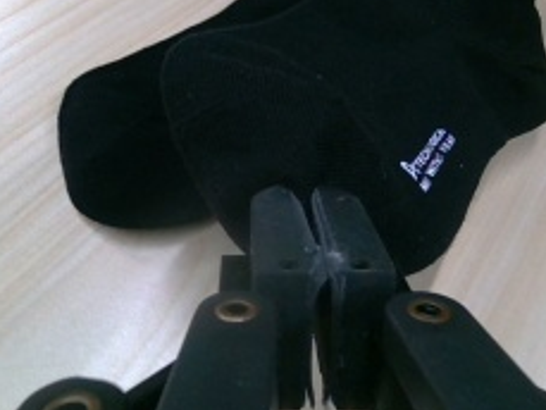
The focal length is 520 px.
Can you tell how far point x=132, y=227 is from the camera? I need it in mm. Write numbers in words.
one hundred eighty-five millimetres
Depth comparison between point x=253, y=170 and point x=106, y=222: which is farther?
point x=106, y=222
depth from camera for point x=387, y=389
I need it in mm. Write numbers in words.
seventy-six millimetres
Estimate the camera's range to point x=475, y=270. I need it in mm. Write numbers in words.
two hundred two millimetres
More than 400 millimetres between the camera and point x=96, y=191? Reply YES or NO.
NO
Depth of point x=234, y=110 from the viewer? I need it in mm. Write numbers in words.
one hundred twenty-four millimetres
